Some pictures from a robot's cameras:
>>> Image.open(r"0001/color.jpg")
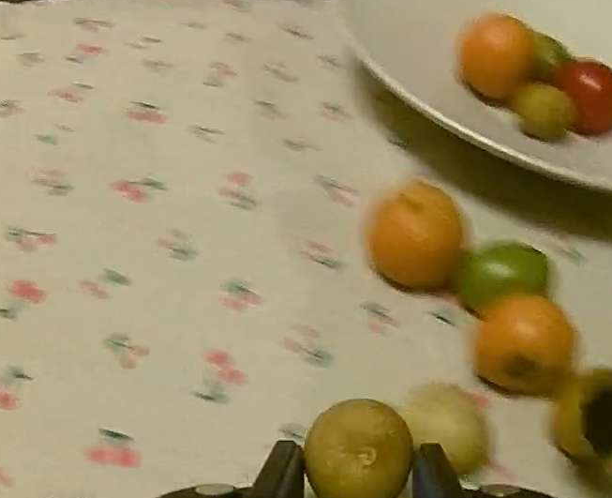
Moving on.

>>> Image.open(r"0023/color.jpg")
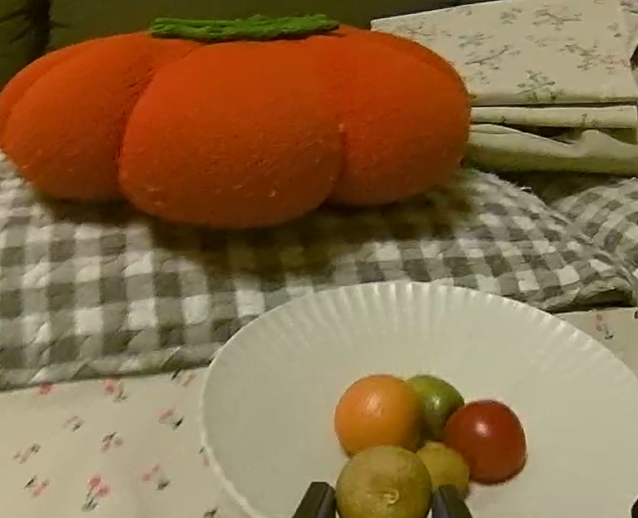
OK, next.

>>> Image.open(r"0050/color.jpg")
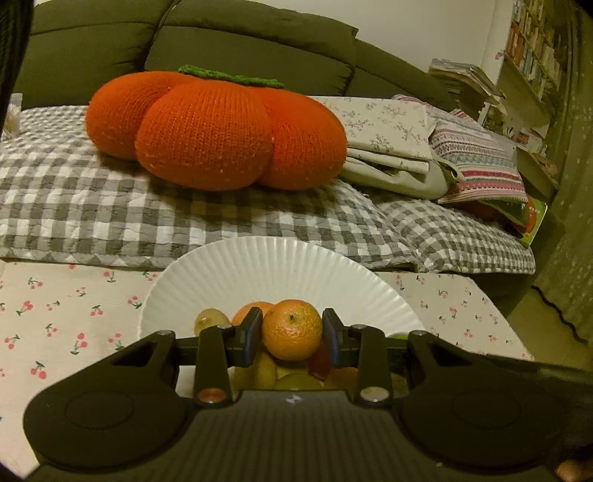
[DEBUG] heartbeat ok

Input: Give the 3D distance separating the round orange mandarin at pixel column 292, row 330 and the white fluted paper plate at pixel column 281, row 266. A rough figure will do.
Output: approx. 110 mm
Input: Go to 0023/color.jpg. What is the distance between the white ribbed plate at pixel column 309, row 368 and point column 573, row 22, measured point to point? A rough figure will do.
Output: approx. 526 mm
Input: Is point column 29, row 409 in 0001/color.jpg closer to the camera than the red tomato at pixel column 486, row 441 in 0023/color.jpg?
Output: yep
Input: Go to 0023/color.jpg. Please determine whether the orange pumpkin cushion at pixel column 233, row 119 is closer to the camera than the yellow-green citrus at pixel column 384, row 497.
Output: nope
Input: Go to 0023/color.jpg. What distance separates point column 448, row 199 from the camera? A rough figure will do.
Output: approx. 459 mm
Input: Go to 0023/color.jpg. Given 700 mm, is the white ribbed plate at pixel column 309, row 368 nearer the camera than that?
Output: yep
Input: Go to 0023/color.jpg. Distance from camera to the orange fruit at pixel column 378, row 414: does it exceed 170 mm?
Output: yep
